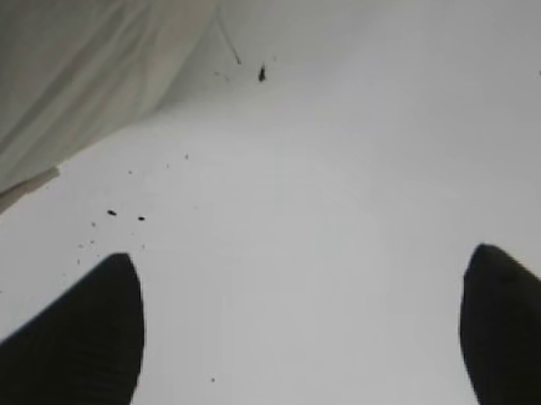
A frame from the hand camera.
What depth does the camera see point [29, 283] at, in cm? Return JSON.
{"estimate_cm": 22.6}
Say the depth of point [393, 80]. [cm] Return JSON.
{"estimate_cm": 17.7}
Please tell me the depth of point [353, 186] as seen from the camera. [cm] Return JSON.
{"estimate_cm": 18.8}
